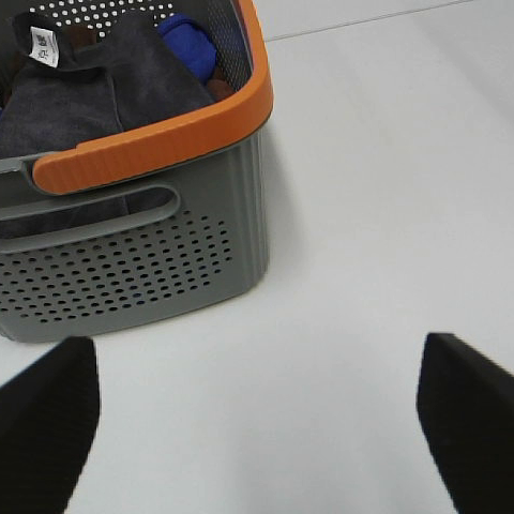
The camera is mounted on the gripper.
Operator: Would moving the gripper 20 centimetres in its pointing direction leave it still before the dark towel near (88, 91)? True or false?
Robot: True
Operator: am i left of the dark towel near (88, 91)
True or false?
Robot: False
